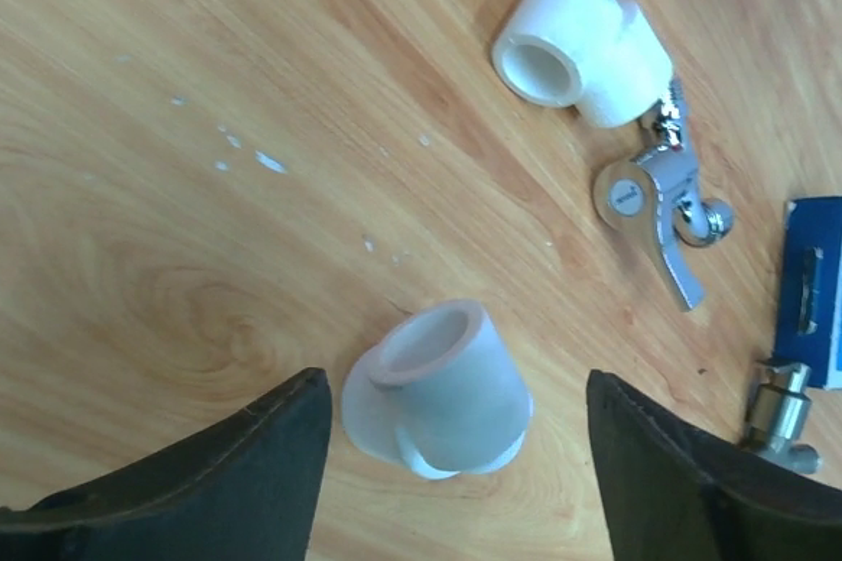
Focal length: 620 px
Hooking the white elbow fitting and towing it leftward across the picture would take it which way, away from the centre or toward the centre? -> Toward the centre
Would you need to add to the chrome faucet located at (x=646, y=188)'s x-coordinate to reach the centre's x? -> No
